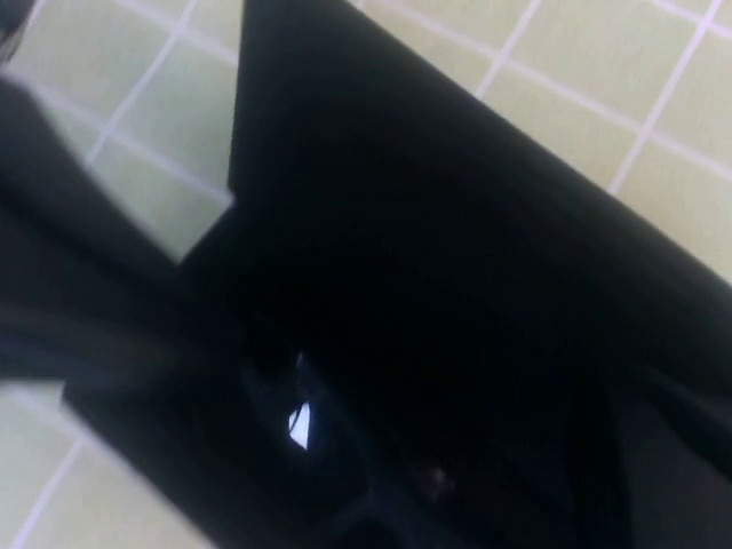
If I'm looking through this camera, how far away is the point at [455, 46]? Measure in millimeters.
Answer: Estimated at 220 millimeters.
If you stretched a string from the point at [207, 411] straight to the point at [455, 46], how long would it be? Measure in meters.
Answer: Looks like 0.136 meters.
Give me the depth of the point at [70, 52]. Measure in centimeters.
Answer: Approximately 24.0 centimeters.
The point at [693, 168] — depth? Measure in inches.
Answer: Roughly 8.0 inches from the viewpoint.
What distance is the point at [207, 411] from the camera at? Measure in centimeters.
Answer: 16.8 centimeters or so.
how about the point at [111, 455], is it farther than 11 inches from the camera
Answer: nope
